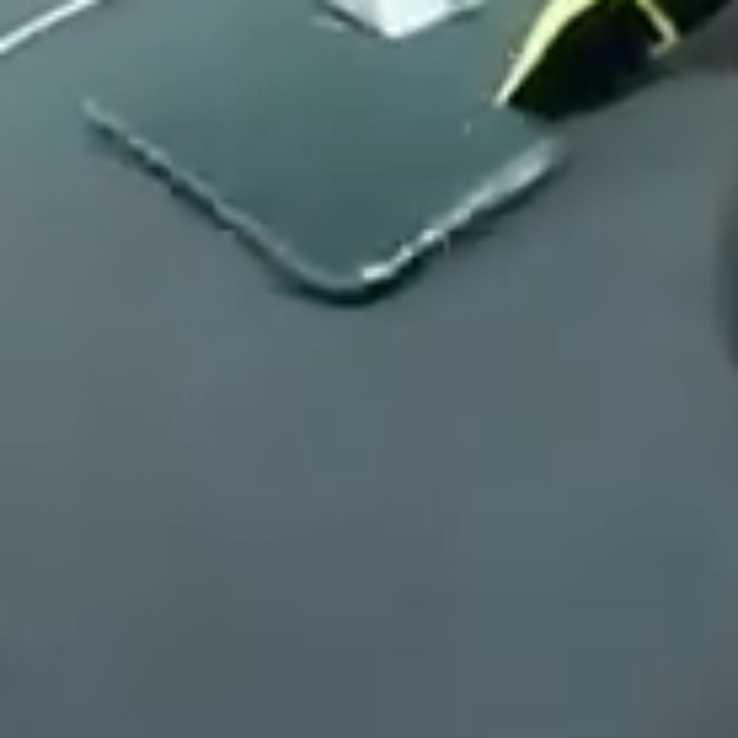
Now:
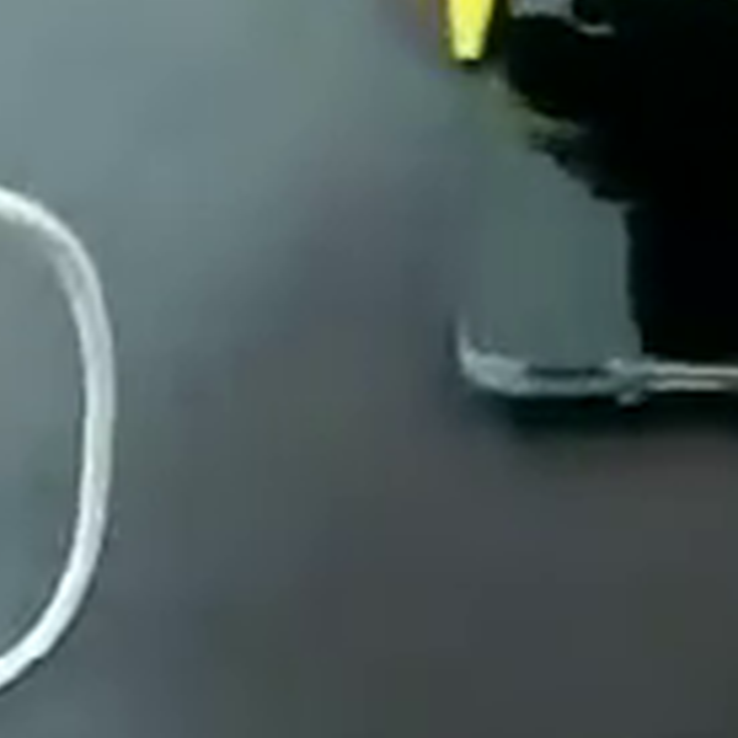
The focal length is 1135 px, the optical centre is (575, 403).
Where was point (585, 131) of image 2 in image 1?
moved
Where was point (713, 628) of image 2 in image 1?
[475, 724]
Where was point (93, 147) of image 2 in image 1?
out of view
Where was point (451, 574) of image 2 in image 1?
[266, 686]
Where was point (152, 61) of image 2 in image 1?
[50, 247]
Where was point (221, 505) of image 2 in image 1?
[90, 634]
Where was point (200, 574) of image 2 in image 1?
[71, 691]
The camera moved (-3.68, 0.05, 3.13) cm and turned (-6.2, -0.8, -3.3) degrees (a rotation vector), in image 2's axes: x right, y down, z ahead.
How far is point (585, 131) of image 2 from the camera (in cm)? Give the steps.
Same point in image 1: it moved, so can't triangulate
Depth ≈ 21.7 cm
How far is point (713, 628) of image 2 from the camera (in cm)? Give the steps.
Same point in image 1: (475, 724)
Lens distortion: too large to triangulate
Depth ≈ 16.0 cm
